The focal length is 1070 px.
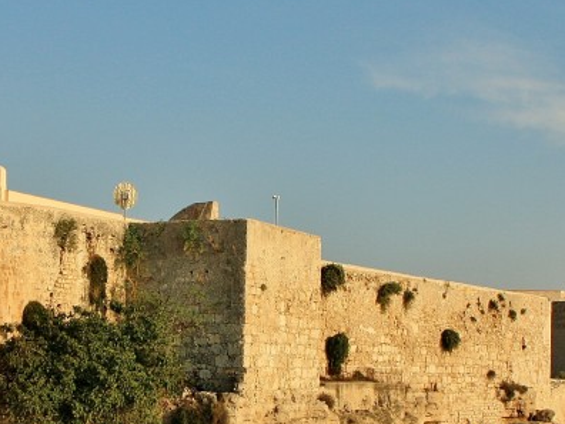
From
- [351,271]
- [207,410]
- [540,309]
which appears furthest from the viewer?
[540,309]

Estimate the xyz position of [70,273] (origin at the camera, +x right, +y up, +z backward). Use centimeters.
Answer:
(-427, -124, -2139)

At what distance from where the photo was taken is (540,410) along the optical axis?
3297 cm

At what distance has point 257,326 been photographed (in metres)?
22.3

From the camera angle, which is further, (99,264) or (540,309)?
(540,309)

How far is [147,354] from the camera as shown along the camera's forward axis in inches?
825

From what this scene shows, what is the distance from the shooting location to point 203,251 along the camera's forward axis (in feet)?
73.7

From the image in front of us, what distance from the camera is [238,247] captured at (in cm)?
2235

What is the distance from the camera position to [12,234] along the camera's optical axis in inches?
803

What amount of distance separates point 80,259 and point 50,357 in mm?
2559

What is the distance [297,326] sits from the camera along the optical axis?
77.5ft

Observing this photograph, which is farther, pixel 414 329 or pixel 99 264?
pixel 414 329

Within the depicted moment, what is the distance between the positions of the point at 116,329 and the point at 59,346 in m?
1.26

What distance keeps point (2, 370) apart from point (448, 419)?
1395 cm

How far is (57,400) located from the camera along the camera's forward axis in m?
19.4

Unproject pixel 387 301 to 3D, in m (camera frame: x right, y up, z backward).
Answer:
(2.69, -2.33, -27.77)

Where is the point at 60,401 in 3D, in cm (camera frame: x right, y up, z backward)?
(-411, -351, -1950)

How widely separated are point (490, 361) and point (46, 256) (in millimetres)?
15296

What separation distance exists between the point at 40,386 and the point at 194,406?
128 inches

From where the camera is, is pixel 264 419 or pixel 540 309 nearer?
pixel 264 419

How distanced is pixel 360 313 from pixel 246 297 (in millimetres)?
5552

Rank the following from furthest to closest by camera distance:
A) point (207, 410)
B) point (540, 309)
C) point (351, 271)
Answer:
point (540, 309), point (351, 271), point (207, 410)

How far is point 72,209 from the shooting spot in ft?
79.3
